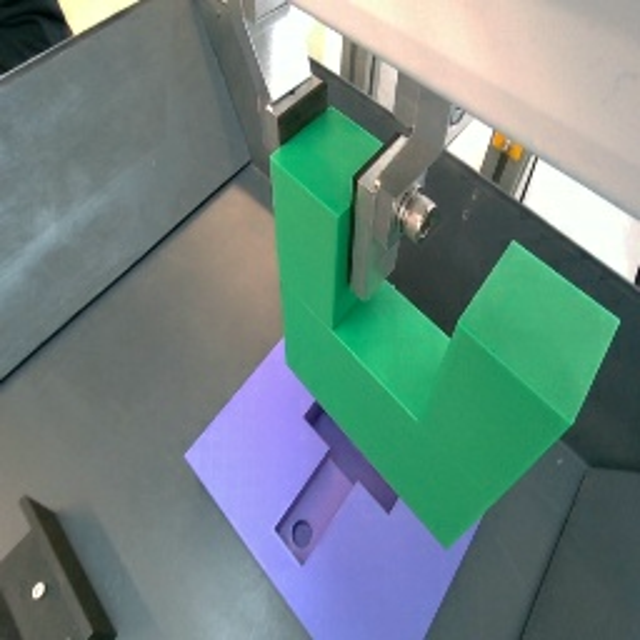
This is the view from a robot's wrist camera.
### Identify whichever of the surface at column 73, row 183 and the surface at column 633, row 351 lies farther from the camera.
The surface at column 73, row 183

### What distance is the surface at column 318, row 338 from the camera at?
Approx. 16.1 centimeters

### Say the depth of the surface at column 258, row 551.
Approx. 33.1 centimeters

### Range to the surface at column 23, row 568?
Approx. 36.7 centimeters

### I'd like the distance from the camera to the surface at column 371, row 513.
Approx. 34.4 centimeters

### Checking: how far is the surface at column 101, row 573 from my camera right now?
Approx. 37.2 centimeters

### Let me check the distance from the surface at column 633, row 351 to the surface at column 73, row 183.
Approx. 61.2 centimeters

